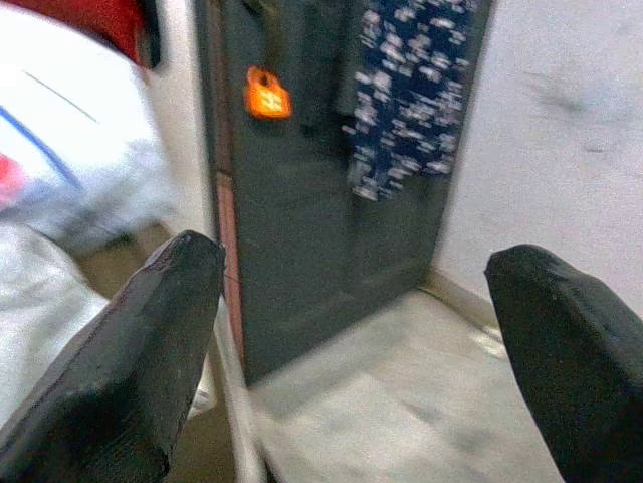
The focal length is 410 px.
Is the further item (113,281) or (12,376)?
(113,281)

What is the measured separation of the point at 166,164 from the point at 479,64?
3.162 feet

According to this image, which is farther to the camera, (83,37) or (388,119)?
(388,119)

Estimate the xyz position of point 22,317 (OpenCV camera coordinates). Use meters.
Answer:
(-0.159, 0.044, 0.214)

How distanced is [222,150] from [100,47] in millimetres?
360

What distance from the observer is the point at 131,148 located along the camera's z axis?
12.71 inches

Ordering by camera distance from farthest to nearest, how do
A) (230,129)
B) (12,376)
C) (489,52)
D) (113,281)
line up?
(489,52) → (230,129) → (113,281) → (12,376)

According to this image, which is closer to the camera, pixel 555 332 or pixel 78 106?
pixel 555 332

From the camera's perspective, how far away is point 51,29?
0.323 metres

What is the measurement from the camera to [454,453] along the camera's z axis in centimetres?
87.2

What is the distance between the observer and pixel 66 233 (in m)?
0.297

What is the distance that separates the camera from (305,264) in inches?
36.70

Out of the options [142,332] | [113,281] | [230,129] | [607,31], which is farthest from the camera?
[607,31]

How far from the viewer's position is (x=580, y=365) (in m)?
0.069

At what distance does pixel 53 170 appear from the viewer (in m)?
0.278

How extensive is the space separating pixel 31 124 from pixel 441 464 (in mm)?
921

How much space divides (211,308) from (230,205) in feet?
2.281

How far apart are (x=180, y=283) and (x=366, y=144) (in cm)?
71.5

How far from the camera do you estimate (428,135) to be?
918 mm

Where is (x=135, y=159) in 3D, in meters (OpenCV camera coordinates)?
(-0.150, -0.061, 0.325)

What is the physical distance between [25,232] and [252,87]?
1.564ft

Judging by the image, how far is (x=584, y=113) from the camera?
907 millimetres

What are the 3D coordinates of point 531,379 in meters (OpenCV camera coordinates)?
(0.043, 0.030, 0.083)
